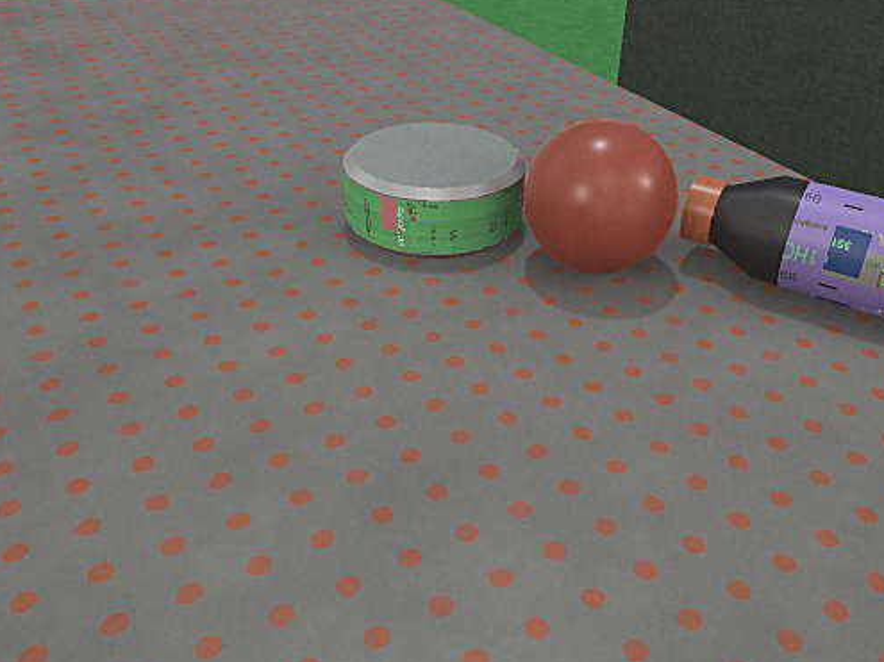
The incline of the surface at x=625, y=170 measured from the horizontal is 46°.
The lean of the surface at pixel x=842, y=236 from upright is 36°.
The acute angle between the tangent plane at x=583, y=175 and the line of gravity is 38°.
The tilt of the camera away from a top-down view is 55°.
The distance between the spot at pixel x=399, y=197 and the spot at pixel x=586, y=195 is 0.08m.
